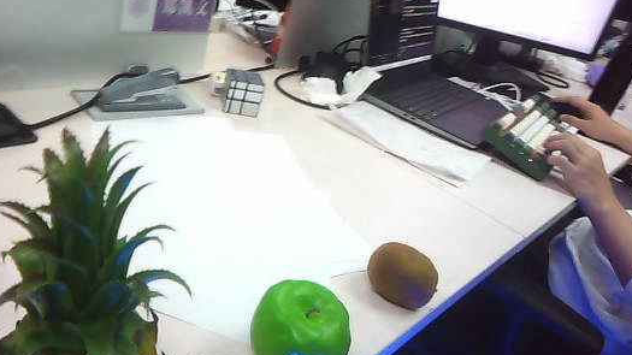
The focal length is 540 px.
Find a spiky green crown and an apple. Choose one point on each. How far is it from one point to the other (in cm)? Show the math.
Spiky green crown: at (78, 294), depth ≈ 26.1 cm
Apple: at (300, 323), depth ≈ 41.7 cm
Gap in the image plane ≈ 13.2 cm
Depth gap = 41.7 − 26.1 = 15.6 cm
Straight-line distance = √(gap in the image plane² + depth gap²) = √(13.2² + 15.6²) = 20.4 cm
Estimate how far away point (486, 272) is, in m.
0.666
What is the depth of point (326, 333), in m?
0.415
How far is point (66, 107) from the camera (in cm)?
76.8
